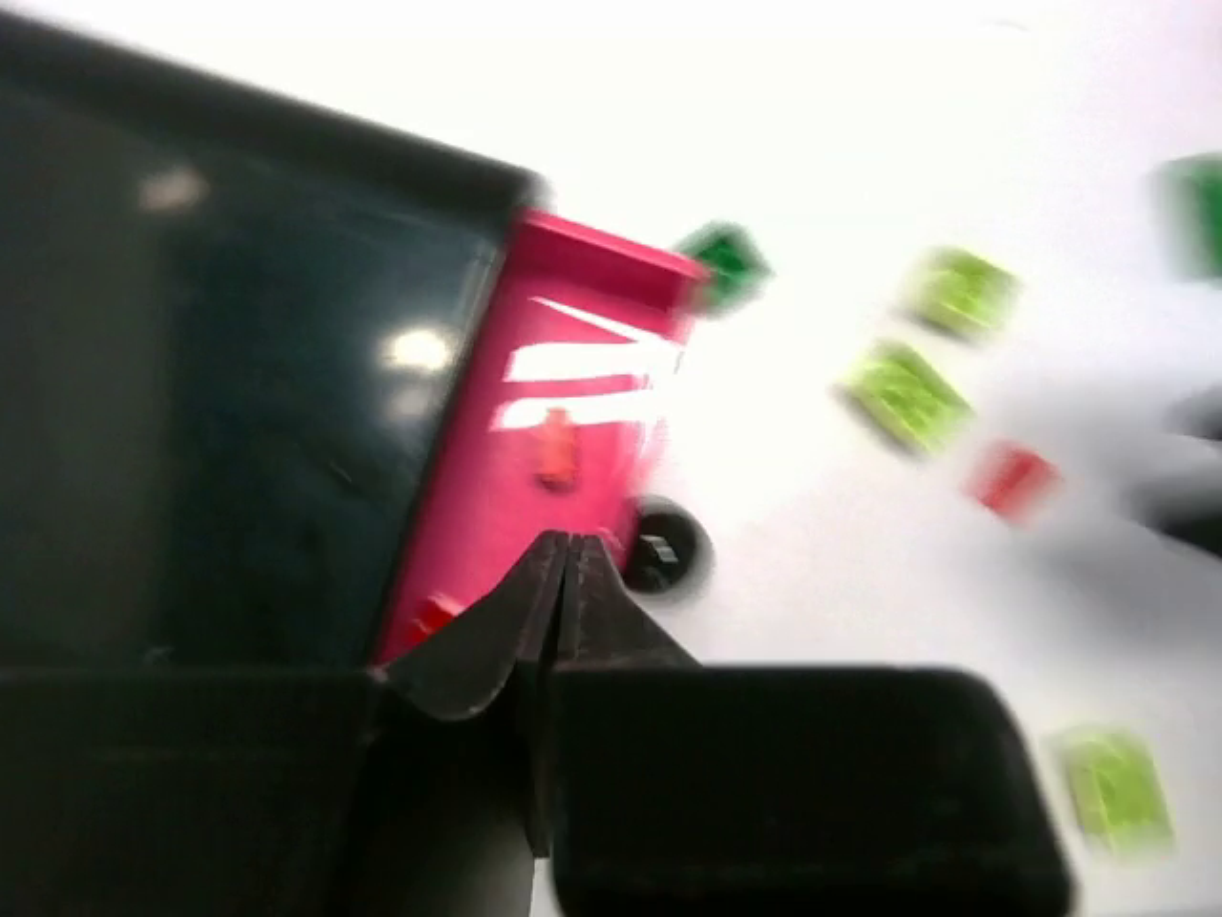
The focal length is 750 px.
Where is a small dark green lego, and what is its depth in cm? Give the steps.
Location: (722, 247)
Edges: (707, 228), (742, 298)
Apparent span = √((742 - 707)² + (298 - 228)²) = 78 px
Physical span ≈ 4.1 cm
Distance from the camera = focal length · physical span / apparent span = 750 · 4.1 / 78 = 39.4 cm
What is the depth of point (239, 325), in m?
0.198
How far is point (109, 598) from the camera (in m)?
0.189
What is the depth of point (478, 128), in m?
0.400
